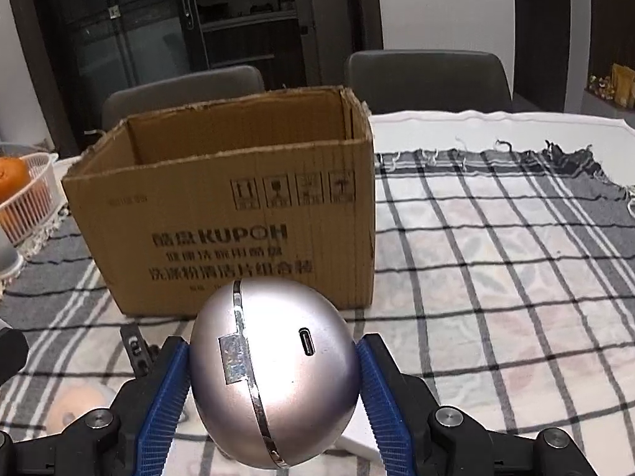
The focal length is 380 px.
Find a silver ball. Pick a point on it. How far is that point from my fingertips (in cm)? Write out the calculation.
Where the fingertips would meet: pixel (274, 351), depth ≈ 12.9 cm
Silver ball: pixel (277, 391), depth ≈ 9.5 cm
Ahead = object depth - fingertip depth = 9.5 - 12.9 = -3.4 cm
Right of the fingertips ≈ 0.1 cm
Down from the fingertips ≈ 0.1 cm
Straight-line distance = √(ahead² + right² + down²) = √((-3.4)² + 0.1² + 0.1²) = 3.4 cm
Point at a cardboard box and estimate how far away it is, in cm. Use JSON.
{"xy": [191, 200], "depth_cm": 25.7}
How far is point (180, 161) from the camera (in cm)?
24.0
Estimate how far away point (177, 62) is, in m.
1.513
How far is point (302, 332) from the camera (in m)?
0.105
